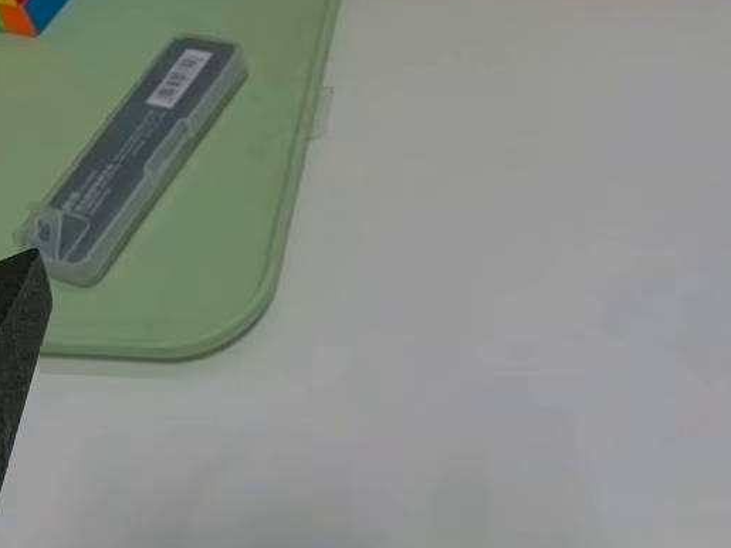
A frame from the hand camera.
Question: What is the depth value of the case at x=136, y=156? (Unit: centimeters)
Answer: approximately 35.4 centimeters

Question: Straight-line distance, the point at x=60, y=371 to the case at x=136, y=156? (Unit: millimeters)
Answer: approximately 89 millimeters

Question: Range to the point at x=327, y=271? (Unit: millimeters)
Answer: approximately 330 millimeters

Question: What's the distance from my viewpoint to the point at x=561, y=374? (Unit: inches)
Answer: approximately 11.6 inches

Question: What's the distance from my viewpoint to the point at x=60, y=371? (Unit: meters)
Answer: approximately 0.318 meters

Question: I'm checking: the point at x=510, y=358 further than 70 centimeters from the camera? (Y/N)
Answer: N

